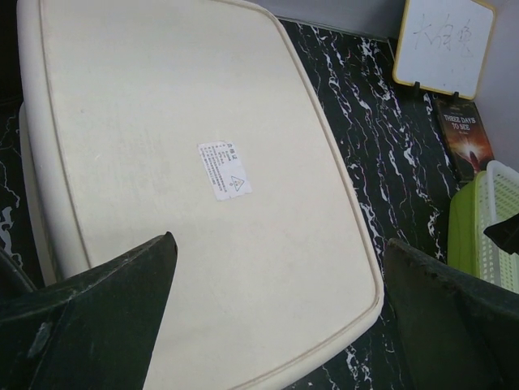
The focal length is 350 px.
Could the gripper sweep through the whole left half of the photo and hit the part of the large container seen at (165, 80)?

yes

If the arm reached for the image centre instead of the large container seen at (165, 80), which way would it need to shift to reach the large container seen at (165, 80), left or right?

left

